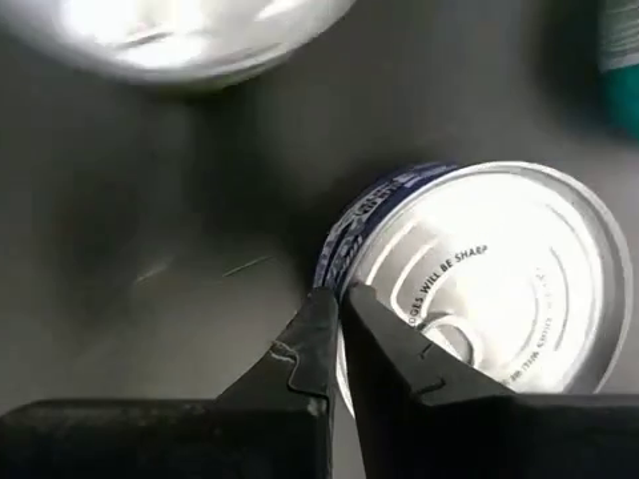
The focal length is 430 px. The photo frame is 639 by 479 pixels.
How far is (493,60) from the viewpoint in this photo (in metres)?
0.132

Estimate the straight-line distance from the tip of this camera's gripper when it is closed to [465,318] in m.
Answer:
0.035

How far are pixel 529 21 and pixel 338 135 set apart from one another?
0.224 ft

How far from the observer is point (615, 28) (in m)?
0.136

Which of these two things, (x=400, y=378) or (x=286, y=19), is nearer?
(x=400, y=378)

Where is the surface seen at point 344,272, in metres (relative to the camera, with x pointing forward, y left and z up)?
(0.114, -0.006, -0.008)

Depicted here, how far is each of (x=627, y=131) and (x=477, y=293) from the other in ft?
0.274

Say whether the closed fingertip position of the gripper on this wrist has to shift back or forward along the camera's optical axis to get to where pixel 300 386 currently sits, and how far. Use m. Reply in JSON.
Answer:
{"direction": "back", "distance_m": 0.049}

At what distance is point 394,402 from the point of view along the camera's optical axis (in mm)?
66

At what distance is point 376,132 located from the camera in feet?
0.425

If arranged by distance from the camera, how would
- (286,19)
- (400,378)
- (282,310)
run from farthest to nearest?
(282,310), (286,19), (400,378)

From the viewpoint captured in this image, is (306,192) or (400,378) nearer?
(400,378)

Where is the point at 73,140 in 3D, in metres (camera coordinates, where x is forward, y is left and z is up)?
(0.113, 0.066, 0.027)

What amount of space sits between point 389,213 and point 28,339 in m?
0.108

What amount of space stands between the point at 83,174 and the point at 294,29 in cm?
6.9

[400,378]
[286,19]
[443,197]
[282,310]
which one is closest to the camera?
[400,378]

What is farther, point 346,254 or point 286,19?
point 346,254

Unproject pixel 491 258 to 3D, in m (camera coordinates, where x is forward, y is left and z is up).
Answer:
(0.120, -0.047, -0.005)

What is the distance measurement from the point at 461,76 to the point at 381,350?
0.095 metres

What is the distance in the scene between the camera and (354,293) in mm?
100

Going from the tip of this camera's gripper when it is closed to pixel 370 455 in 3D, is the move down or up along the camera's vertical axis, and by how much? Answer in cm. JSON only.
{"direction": "down", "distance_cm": 2.3}

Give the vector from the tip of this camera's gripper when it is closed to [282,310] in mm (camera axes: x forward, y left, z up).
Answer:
(26, 19, -5)

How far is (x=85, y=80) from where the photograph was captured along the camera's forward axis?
0.364 feet

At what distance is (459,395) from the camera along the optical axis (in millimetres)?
60

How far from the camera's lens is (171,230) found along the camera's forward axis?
4.87 inches

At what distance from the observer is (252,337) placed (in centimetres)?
13.5
